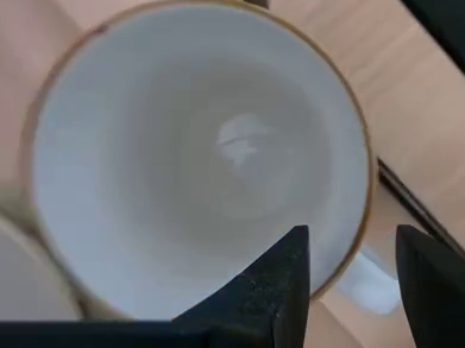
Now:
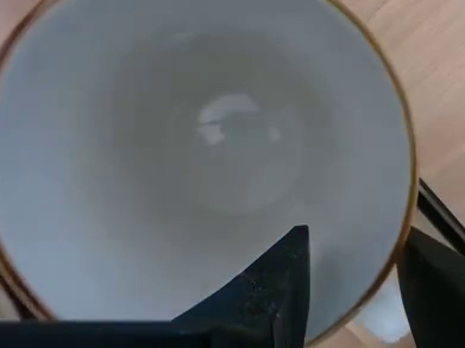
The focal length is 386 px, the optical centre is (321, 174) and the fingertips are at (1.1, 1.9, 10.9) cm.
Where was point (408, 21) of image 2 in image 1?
[409, 60]
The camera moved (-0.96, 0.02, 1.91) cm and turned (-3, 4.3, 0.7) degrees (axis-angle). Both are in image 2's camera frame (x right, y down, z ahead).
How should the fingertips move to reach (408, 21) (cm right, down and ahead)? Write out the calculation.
In image 1: (409, 60)
Lens distortion: small
Without the rotation = (409, 60) rotated by (3, -4.3, -0.7) degrees = (379, 39)
Shift in x = 379 − 408 = -29 px
Pixels from centre = 379 − 321 = 58 px
Depth = (focal length × move right − pixels from centre × move ahead) / shift = (386 × (-0.96) − 58 × 1.91) / (-29) = (-370.56 − 110.78) / (-29) = -481.34 / (-29) = 16.6 cm
Right of the camera = (x − centre x) × depth / focal length = (408 − 321) × 16.6 / 386 = 3.7 cm
Down from the camera = (y − centre y) × depth / focal length = (21 − 174) × 16.6 / 386 = -6.6 cm
From the fingertips = (right, down, depth) − fingertips = (3.7, -6.6, 16.6) − (1.1, 1.9, 10.9) = (2.6, -8.5, 5.7) cm
Is that point where the fingertips would close? no
